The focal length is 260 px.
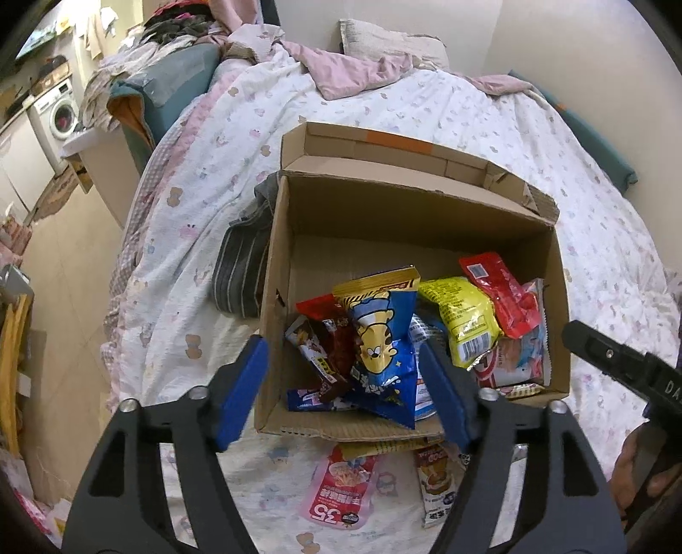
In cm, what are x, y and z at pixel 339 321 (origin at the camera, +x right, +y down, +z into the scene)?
(-0.2, 4.0, 21.5)

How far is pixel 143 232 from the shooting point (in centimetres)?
26.8

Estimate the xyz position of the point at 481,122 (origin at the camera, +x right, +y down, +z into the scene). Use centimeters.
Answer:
(39.6, -43.2, 58.6)

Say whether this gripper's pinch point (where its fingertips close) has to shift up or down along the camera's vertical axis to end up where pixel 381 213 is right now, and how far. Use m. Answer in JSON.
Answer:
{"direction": "up", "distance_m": 0.089}

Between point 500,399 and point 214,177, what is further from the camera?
point 214,177

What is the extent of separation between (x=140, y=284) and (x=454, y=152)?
0.465m

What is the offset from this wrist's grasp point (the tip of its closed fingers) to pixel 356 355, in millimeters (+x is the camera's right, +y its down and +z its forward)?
(11, 28, 65)

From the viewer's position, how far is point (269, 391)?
6.65 inches

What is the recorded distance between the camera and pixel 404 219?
0.241m

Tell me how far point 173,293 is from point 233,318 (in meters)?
0.086

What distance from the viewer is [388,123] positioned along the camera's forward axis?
504mm

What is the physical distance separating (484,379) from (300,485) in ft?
0.662

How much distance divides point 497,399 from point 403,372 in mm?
101

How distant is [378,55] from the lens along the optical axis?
94.6cm

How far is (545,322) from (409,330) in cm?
16.1

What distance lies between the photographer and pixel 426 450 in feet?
0.652

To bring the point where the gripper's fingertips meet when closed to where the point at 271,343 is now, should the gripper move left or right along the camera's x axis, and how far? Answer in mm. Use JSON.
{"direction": "left", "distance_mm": 50}

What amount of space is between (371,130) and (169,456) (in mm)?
462

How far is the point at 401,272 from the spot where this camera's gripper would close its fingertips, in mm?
71

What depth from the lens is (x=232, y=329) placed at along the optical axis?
0.254 meters

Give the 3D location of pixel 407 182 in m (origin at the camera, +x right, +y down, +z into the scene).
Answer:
(0.054, -0.077, 0.206)

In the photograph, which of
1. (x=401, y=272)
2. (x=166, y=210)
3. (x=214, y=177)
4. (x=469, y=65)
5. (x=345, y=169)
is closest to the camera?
(x=401, y=272)

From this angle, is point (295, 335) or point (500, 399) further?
point (295, 335)

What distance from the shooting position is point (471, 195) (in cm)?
21.2

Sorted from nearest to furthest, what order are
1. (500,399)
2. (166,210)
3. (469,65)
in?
(500,399)
(166,210)
(469,65)

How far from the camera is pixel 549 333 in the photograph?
0.685 ft

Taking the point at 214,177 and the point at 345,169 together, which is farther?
the point at 214,177
